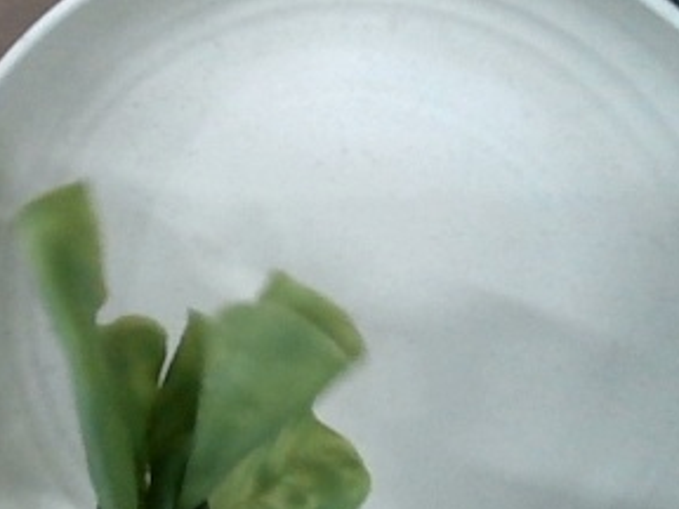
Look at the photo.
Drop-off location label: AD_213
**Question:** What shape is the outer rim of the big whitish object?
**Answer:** The rim is curved, like part of a circle.

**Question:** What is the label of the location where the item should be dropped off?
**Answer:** AD_213

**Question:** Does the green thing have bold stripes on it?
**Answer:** No

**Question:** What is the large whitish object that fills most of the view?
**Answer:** Plate

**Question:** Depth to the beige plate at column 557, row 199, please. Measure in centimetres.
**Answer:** 20.1 centimeters.

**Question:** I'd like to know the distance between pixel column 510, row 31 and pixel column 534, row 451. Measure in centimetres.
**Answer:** 9.9 centimeters.

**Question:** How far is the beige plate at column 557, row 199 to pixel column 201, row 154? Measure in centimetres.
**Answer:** 7.7 centimeters.

